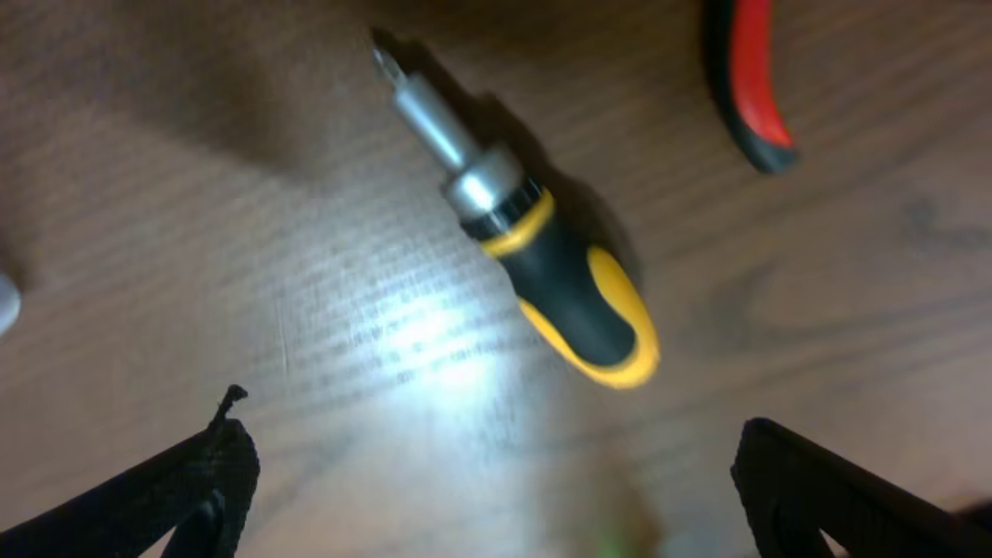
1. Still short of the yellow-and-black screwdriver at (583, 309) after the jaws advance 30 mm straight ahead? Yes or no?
Yes.
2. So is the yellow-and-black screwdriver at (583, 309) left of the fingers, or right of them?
Right.
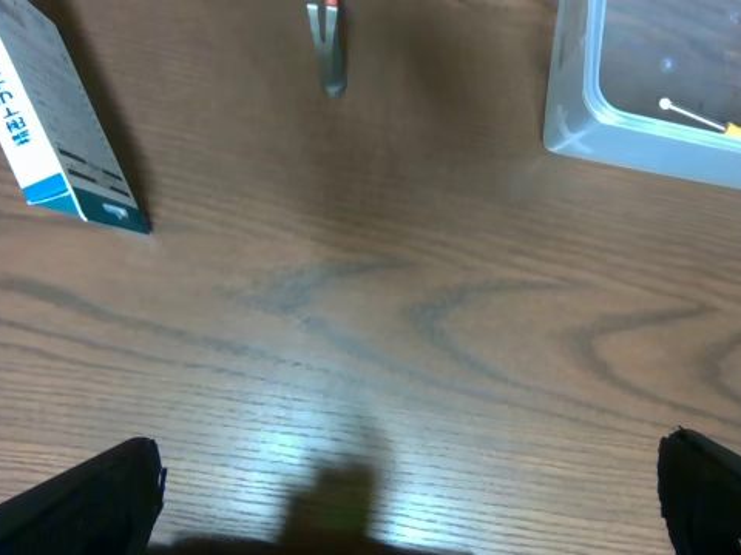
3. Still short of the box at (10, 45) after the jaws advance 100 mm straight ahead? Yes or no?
Yes.
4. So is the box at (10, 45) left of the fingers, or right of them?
Left.
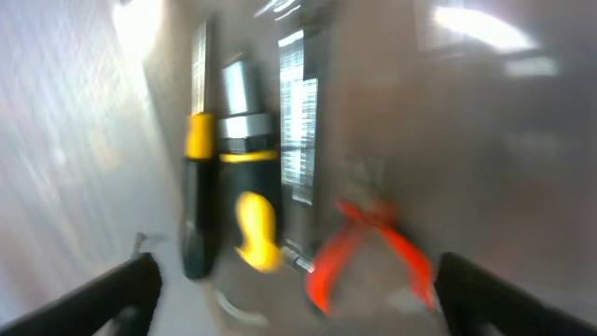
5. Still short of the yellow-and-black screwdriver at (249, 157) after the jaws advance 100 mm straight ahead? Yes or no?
No.
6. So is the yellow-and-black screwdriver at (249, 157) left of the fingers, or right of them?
Left.
